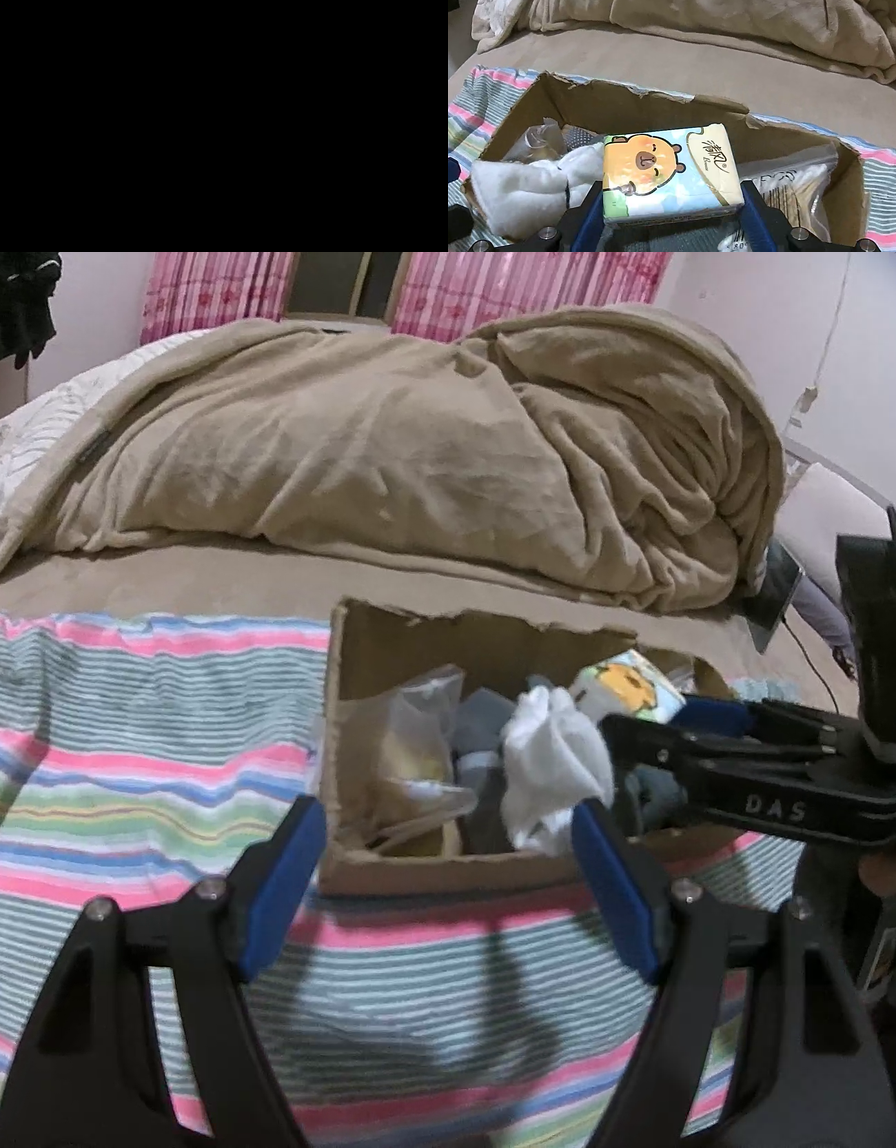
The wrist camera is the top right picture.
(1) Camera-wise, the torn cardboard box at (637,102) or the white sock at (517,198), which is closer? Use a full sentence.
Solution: Of the white sock at (517,198) and the torn cardboard box at (637,102), the one nearer the lens is the white sock.
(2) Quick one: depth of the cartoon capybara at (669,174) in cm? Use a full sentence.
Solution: The estimated depth of the cartoon capybara at (669,174) from the camera is 11.0 centimeters.
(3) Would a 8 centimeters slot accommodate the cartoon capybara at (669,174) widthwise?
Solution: Yes
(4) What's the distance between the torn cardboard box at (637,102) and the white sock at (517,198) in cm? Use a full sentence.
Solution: The distance of the torn cardboard box at (637,102) from the white sock at (517,198) is about 10.1 centimeters.
